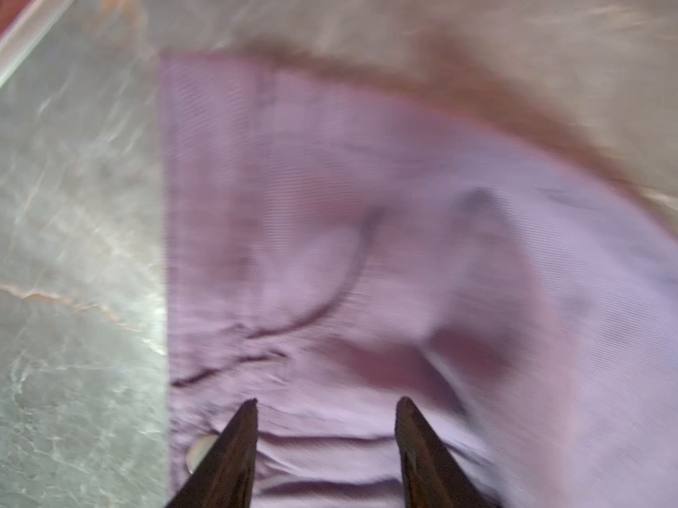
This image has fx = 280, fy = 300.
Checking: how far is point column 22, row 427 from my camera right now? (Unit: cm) 14.1 cm
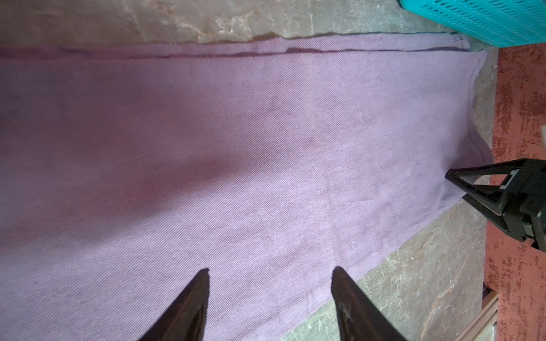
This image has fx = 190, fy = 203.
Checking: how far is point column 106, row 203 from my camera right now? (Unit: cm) 11.8 cm
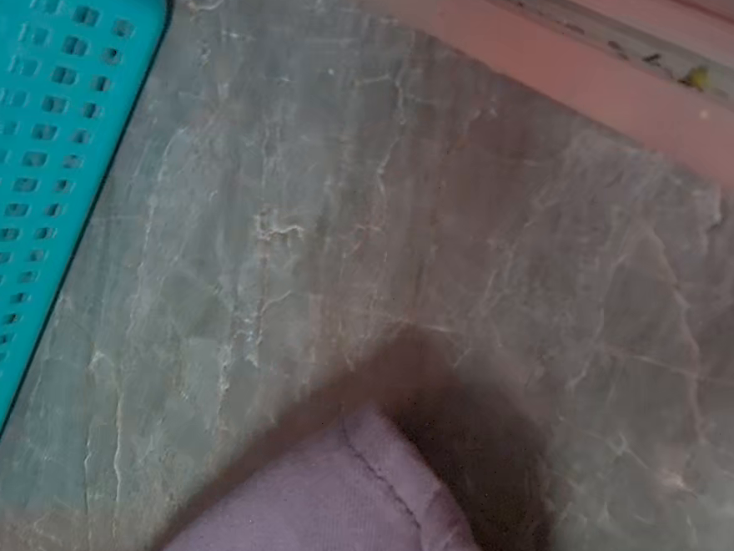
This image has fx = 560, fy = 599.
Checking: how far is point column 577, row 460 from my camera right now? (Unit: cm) 13.9 cm
